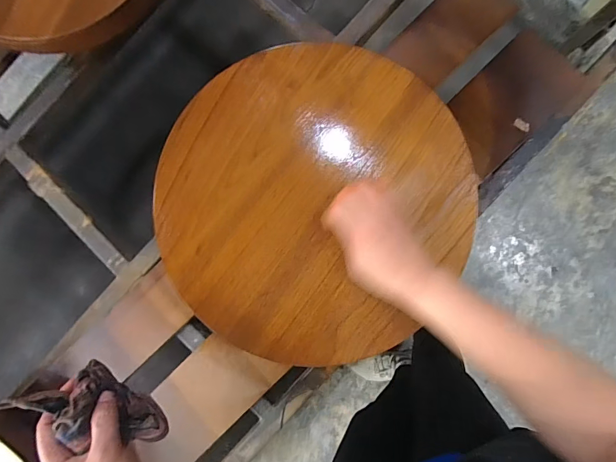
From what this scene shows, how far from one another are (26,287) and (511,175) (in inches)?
46.01

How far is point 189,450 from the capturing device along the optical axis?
57.7cm

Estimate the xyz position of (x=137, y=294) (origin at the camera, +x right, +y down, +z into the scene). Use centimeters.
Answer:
(-26.2, 9.8, 59.9)

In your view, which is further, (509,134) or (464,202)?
(509,134)

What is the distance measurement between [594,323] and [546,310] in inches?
5.85

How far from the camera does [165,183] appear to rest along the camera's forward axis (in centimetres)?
50.8

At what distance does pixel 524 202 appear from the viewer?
119.5 cm

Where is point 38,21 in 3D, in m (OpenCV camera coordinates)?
(-0.384, -0.300, 0.564)

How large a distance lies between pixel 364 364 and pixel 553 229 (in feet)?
2.50

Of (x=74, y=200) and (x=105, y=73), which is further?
(x=105, y=73)

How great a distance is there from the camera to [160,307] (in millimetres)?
595

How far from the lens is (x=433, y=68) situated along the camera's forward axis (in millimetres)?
558

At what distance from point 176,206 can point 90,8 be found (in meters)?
0.31

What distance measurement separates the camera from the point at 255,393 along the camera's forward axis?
57.6 centimetres

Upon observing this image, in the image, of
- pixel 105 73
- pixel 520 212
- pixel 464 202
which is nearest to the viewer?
pixel 464 202

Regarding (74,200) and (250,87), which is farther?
(74,200)

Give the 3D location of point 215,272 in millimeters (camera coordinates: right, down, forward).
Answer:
(-119, 54, 497)

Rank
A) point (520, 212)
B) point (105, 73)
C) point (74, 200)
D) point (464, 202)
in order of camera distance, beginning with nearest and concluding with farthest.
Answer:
1. point (464, 202)
2. point (74, 200)
3. point (105, 73)
4. point (520, 212)

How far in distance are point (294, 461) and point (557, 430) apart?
1.19 meters

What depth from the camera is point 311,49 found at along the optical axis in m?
0.49

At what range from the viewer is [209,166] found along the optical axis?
0.50m

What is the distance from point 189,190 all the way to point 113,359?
29.6 centimetres

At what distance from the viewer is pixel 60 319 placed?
38.66 inches
